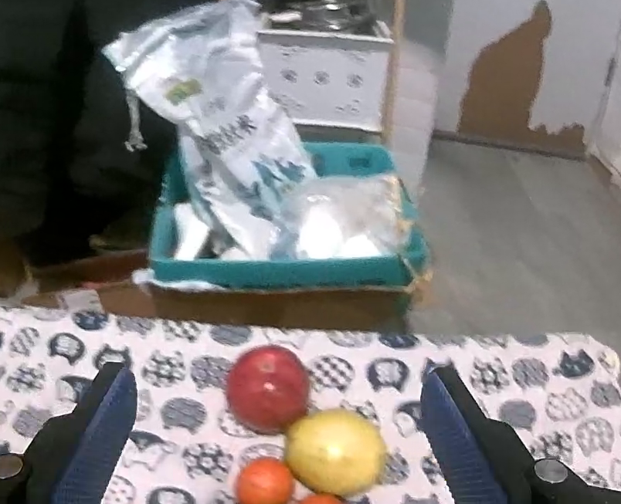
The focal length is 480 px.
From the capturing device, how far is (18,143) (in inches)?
22.57

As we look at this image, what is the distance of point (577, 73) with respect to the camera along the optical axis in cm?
149.6

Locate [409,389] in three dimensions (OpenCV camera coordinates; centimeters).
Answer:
(9.3, 12.6, 42.1)

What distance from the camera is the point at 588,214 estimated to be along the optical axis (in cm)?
140.2

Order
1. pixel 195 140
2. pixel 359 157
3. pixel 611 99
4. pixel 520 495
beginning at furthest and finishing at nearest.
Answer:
pixel 611 99, pixel 359 157, pixel 195 140, pixel 520 495

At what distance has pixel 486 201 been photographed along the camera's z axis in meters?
1.41

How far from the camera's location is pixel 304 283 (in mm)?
600

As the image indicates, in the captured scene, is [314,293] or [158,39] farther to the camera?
[314,293]

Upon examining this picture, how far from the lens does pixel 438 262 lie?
1.18 m

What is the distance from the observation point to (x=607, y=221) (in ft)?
4.55

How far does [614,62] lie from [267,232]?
1.62m

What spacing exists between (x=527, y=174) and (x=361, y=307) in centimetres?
121.8

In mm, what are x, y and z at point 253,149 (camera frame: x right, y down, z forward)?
(-80, -146, 663)

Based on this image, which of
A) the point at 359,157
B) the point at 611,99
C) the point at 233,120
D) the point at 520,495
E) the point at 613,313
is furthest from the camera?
the point at 611,99

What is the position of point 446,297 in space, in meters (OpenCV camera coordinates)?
(0.319, 0.106, 1.081)

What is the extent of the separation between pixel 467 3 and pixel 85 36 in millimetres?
1289

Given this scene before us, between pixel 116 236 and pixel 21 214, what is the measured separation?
326mm

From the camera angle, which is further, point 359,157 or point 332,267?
point 359,157

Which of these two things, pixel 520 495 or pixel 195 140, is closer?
pixel 520 495

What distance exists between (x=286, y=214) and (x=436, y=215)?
803 mm

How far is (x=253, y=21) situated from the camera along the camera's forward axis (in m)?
0.62

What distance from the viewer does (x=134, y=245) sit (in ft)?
3.10

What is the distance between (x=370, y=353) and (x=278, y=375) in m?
0.11
